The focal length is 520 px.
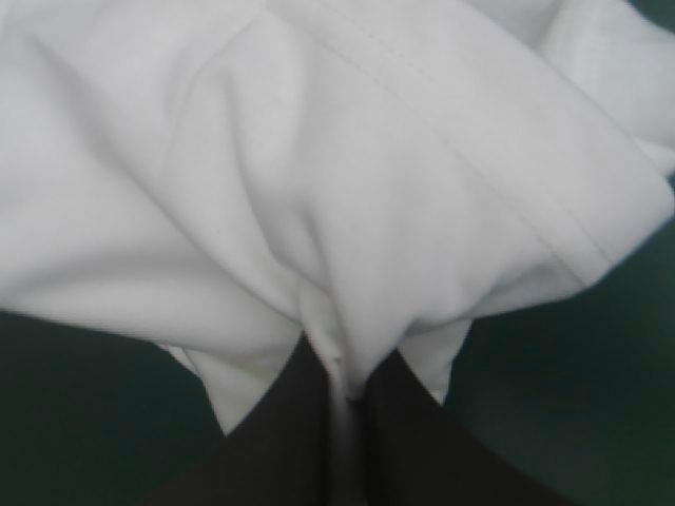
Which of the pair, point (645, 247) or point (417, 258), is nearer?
point (417, 258)

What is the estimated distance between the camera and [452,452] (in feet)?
0.233

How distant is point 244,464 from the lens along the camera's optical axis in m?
0.068

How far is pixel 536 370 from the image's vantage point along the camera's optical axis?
0.489 feet

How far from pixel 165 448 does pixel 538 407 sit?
0.148 meters

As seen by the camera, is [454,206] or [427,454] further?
[454,206]

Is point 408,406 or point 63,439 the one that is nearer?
point 408,406

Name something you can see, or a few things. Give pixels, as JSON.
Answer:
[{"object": "T-shirt", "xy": [317, 190]}]

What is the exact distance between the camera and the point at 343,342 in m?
0.099

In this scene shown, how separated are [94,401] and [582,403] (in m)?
0.198

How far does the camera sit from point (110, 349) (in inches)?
8.97

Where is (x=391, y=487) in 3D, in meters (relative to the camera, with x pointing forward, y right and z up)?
(0.063, 0.007, -0.031)

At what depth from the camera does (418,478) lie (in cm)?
6.4

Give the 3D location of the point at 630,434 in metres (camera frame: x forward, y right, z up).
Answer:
(0.139, 0.077, -0.054)

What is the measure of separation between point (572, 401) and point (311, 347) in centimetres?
8.4

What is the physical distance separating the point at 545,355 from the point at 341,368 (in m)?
0.076

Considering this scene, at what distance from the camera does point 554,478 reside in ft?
0.484

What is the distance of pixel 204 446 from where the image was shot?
0.205 metres
